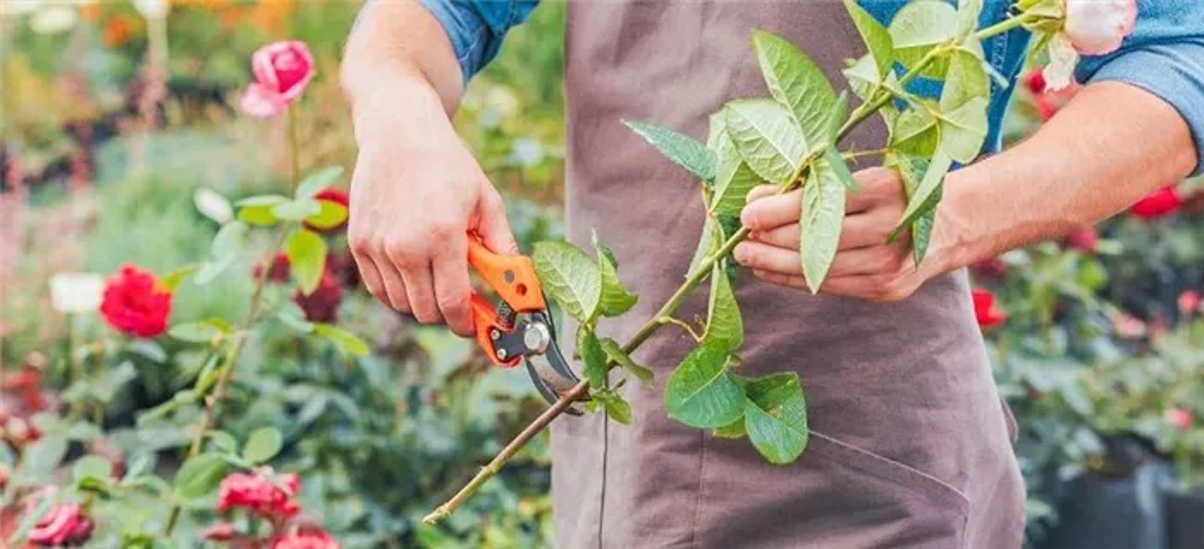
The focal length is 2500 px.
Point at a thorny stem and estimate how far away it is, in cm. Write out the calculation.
Pixel: (692, 284)
Endpoints: (423, 522), (1022, 16)
Span in pixels = √((1022 - 423)² + (522 - 16)²) = 784 px
Physical span ≈ 43.4 cm
Distance from the camera = focal length · physical span / span in pixels = 2500 · 43.4 / 784 = 138.4 cm
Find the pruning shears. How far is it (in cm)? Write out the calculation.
Pixel: (518, 322)
Endpoints: (473, 234), (571, 413)
Span in pixels = √((571 - 473)² + (413 - 234)²) = 204 px
Physical span ≈ 11.7 cm
Distance from the camera = focal length · physical span / span in pixels = 2500 · 11.7 / 204 = 143.4 cm
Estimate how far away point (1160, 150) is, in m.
1.387
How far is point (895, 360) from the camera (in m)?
1.518
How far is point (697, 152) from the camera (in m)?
1.309
